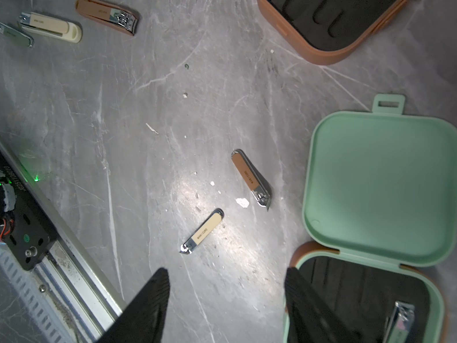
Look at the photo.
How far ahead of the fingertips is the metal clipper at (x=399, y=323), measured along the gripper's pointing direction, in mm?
approximately 29 mm
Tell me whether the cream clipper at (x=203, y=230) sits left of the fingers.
yes
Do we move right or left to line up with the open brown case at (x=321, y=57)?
right
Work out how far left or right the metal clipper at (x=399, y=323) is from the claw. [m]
0.150 m to the right
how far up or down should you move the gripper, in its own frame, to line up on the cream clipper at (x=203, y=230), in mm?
52 mm down
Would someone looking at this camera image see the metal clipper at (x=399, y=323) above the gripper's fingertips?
no
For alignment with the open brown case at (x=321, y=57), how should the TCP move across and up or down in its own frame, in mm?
83 mm to the right and 94 mm up
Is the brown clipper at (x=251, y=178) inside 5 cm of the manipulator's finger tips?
no
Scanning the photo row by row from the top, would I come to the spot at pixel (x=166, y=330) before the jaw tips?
no
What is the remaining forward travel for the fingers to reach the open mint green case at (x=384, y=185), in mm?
approximately 80 mm
